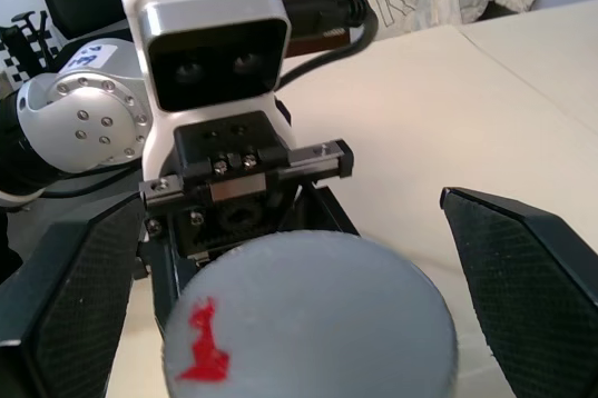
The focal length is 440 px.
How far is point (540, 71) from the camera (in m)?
0.47
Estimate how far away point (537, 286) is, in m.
0.07
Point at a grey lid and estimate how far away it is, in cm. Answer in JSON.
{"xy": [326, 340], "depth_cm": 7.0}
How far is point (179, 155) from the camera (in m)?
0.14
